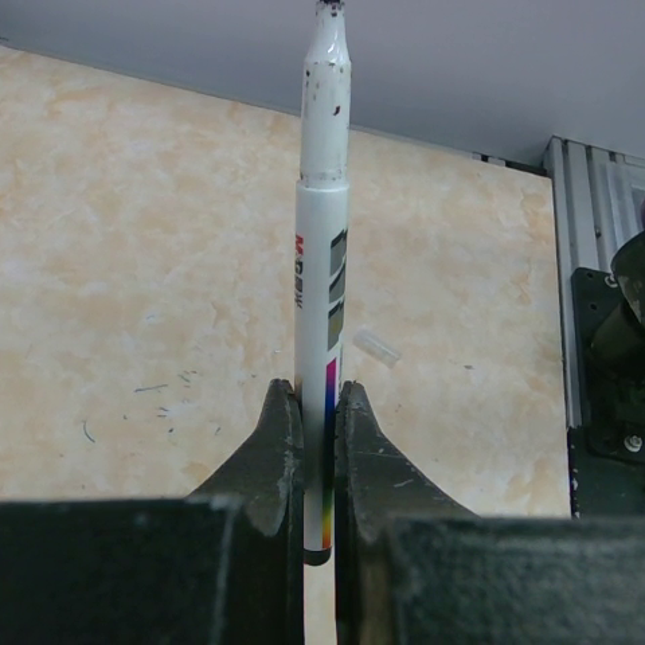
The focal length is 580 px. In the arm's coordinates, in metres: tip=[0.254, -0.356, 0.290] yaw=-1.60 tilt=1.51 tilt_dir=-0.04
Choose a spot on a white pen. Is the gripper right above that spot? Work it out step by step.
White pen: at (321, 269)
Spot straight below the gripper: (323, 398)
Error right in the picture: about -0.004 m
Error up in the picture: about -0.001 m
Picture right, in the arm's axes = (cos(yaw), sin(yaw)) = (cos(-1.60), sin(-1.60)) = (-0.029, -1.000)
Picture up, in the arm's axes = (-sin(yaw), cos(yaw)) = (1.000, -0.029)
Move = error right * picture right + error up * picture up = -0.004 * (-0.029, -1.000) + (-0.001) * (1.000, -0.029) = (-0.001, 0.004) m
Goal = tip + move = (0.254, -0.356) + (-0.001, 0.004) = (0.253, -0.352) m
Length of the move = sqrt((-0.001)^2 + 0.004^2) = 0.004 m
Lined up (within 0.02 m)? 0.004 < 0.02, so yes
